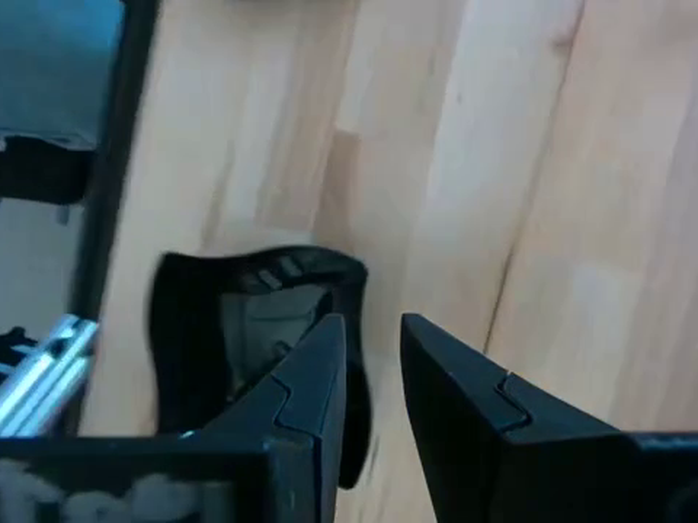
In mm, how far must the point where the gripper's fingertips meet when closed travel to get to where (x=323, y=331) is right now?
21

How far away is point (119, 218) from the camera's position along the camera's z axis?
0.226 m

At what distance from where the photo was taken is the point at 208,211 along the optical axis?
217 millimetres

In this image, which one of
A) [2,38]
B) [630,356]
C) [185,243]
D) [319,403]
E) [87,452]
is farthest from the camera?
[2,38]

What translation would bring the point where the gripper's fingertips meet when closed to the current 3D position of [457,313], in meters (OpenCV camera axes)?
(0.036, 0.003, 0.086)

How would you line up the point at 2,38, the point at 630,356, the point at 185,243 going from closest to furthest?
the point at 630,356 < the point at 185,243 < the point at 2,38

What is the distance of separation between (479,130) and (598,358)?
0.101 m

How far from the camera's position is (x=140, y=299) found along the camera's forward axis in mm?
224

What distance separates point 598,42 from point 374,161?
97mm

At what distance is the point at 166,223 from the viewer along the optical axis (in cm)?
22.1

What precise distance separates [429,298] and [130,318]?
0.467ft

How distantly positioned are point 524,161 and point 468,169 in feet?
0.070

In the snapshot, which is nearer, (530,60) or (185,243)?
(530,60)

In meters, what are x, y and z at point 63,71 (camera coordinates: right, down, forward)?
(-0.297, -0.198, 0.481)

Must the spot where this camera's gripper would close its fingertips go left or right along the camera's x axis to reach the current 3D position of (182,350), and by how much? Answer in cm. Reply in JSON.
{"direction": "left", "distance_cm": 7.5}

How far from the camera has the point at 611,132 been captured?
183mm

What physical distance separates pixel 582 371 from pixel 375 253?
0.093m

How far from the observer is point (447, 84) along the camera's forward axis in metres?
0.195

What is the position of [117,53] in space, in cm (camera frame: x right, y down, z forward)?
(-11.3, -10.2, 22.6)

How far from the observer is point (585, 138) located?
185 mm

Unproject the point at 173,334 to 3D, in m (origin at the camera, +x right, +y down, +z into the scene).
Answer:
(-0.071, 0.030, 0.189)

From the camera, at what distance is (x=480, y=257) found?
0.193 meters

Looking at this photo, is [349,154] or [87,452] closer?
[87,452]

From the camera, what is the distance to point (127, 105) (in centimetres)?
22.4

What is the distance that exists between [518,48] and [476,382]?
163 millimetres

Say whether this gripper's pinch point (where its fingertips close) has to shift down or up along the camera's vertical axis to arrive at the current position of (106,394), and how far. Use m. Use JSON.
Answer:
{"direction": "down", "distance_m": 0.047}
